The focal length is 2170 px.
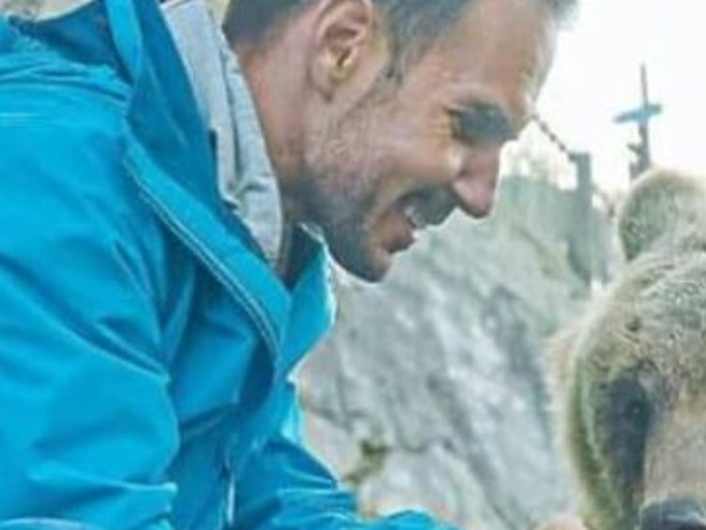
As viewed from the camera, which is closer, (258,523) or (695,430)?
(258,523)

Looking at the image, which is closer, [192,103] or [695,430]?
[192,103]

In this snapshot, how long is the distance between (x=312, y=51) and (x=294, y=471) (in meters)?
0.67

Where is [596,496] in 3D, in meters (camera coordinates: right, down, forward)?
(0.48, 0.45, 4.24)

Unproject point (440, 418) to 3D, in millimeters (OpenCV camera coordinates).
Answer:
(483, 854, 12020)

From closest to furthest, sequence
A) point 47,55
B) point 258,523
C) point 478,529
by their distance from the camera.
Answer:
point 47,55, point 258,523, point 478,529

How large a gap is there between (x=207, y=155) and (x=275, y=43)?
313 mm

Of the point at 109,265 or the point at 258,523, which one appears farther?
the point at 258,523

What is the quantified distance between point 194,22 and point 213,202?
0.24m

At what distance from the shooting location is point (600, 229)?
17053mm

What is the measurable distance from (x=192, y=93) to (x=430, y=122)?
14.9 inches

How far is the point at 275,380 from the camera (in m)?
2.64

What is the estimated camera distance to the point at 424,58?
2.71m

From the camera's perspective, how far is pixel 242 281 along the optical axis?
242cm

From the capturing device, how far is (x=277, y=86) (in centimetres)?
272

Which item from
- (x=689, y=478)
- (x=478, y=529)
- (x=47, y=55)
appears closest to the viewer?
(x=47, y=55)

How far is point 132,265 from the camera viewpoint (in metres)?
2.31

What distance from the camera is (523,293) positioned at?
14.5 m

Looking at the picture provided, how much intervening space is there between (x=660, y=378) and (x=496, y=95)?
136 cm

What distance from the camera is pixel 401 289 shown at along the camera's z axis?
12362 millimetres

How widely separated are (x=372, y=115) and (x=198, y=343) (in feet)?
1.36

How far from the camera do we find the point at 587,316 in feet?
14.5

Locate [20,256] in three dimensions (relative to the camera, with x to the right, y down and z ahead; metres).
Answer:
(-0.33, -0.01, 2.20)
